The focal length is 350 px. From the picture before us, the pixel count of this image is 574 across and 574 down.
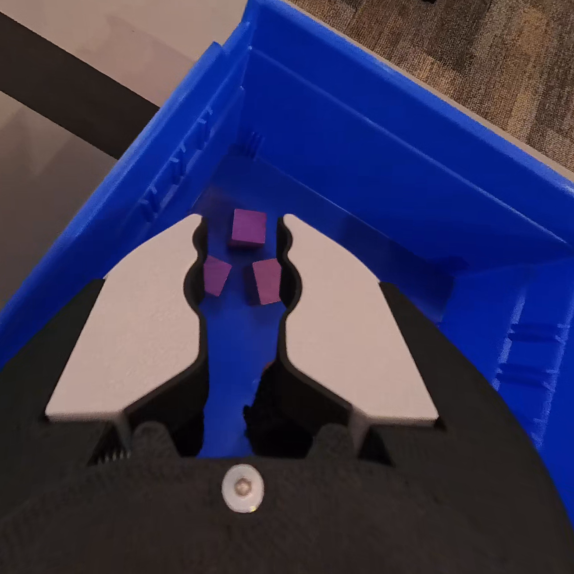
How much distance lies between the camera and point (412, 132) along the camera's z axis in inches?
6.71

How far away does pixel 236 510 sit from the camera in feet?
0.17

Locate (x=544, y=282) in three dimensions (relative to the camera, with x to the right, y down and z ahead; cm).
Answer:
(13.7, -0.6, 21.1)

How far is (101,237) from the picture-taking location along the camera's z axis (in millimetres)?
121

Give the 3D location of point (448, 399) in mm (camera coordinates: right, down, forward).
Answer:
(29, 20, 73)

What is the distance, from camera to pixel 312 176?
0.23 metres

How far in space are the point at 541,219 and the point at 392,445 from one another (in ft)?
0.57

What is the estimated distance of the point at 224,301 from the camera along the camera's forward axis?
0.714 ft

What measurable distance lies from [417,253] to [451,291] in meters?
0.04

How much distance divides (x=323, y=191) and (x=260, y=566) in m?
0.22

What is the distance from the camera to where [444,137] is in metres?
0.17

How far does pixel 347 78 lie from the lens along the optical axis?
156mm

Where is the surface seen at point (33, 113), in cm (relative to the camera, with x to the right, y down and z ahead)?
(-16.2, -11.1, 19.4)

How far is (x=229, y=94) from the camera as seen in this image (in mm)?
167

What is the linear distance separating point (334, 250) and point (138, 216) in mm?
88

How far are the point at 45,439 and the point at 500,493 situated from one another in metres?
0.07

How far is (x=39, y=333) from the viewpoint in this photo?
0.240 ft

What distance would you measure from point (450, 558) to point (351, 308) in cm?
4.8
